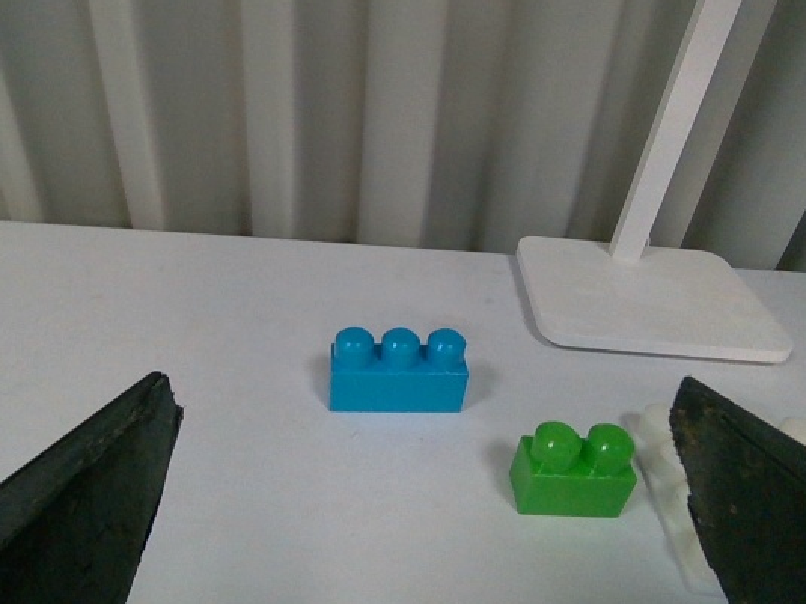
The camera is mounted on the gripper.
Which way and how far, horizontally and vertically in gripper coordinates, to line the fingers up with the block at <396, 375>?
1.6 cm right and 19.9 cm down
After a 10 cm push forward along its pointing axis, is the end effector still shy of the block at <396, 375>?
Yep
